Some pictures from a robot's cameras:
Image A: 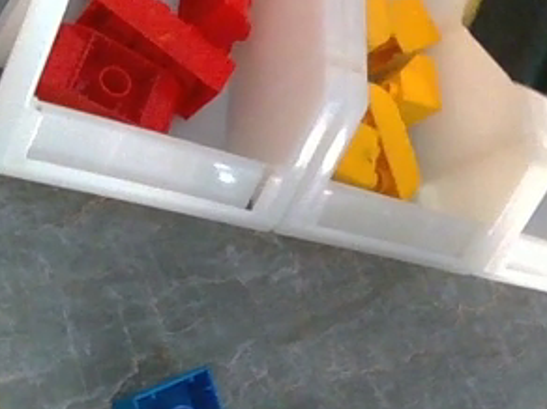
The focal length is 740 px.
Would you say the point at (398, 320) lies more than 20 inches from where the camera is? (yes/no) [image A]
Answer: no
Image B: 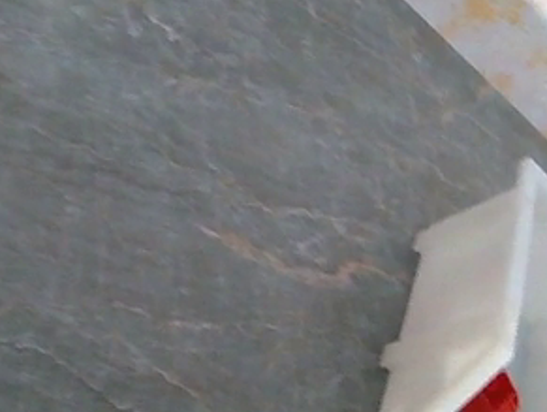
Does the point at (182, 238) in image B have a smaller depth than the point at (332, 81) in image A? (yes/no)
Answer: no
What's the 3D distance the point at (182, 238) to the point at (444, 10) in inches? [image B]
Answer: 14.8 inches
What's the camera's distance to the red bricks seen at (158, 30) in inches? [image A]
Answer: 12.0 inches
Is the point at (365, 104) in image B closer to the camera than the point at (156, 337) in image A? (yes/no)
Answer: no
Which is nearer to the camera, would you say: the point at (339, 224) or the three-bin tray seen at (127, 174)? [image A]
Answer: the three-bin tray seen at (127, 174)
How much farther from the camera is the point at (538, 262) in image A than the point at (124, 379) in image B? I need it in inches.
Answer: 3.4 inches
